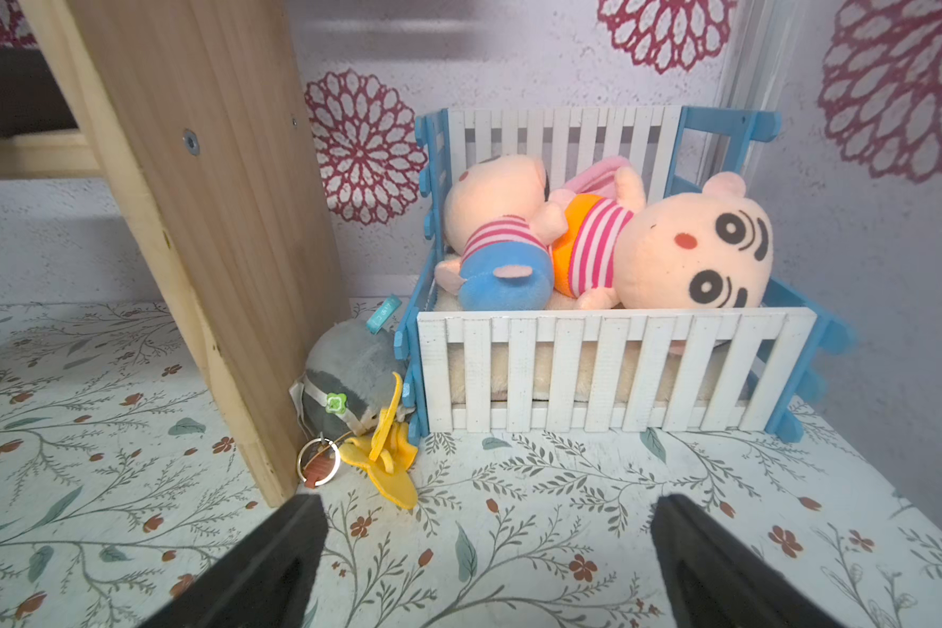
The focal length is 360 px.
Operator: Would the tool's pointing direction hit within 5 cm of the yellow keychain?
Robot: no
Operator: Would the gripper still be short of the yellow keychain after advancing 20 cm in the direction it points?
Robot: no
